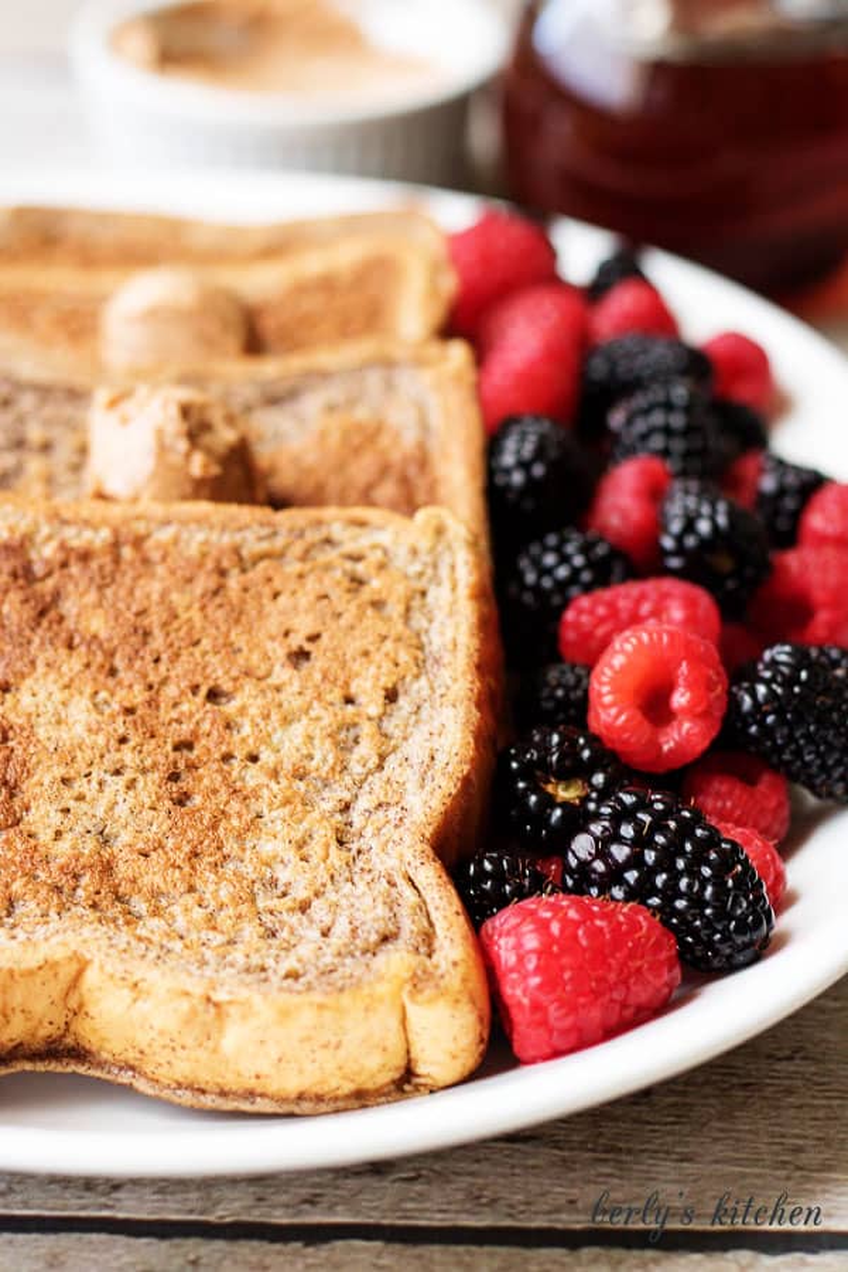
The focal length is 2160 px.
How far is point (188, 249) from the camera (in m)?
0.416
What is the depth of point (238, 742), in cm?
29.2
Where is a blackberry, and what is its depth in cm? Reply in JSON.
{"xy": [673, 876], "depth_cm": 27.0}
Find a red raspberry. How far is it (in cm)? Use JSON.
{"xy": [575, 971], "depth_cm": 25.9}
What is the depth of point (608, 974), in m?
0.260
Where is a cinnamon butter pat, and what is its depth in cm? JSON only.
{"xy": [168, 447], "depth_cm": 32.5}
